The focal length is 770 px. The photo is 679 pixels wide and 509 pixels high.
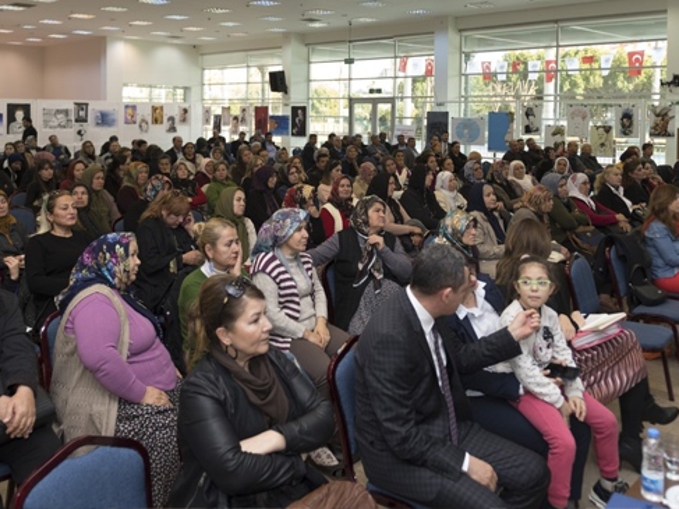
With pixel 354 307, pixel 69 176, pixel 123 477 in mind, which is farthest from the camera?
pixel 69 176

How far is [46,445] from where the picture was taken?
304 centimetres

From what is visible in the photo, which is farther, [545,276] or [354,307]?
[354,307]

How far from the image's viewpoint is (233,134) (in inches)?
986

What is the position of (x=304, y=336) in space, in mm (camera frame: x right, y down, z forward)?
(-197, 463, 4341)

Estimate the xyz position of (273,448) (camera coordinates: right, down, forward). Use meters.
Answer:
(-0.22, 0.64, 2.54)

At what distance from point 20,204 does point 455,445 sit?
692cm

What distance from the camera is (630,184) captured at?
31.1ft

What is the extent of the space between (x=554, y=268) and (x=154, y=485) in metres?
2.33

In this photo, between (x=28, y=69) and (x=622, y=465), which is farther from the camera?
(x=28, y=69)

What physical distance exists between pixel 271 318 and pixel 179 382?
74cm

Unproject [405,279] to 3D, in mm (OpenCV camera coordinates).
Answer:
(442, 170, 5216)

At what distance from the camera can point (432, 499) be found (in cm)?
267

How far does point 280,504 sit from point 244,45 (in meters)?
24.6

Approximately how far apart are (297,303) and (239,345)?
5.75 ft

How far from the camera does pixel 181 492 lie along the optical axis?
99.1 inches

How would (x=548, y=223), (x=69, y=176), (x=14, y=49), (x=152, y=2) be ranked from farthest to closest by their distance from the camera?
1. (x=14, y=49)
2. (x=152, y=2)
3. (x=69, y=176)
4. (x=548, y=223)

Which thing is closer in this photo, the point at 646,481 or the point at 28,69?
the point at 646,481

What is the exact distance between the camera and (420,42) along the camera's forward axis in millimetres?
21247

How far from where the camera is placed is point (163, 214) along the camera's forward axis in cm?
550

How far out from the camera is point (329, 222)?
704 cm

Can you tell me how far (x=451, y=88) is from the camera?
66.2 feet

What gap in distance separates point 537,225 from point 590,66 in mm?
15091
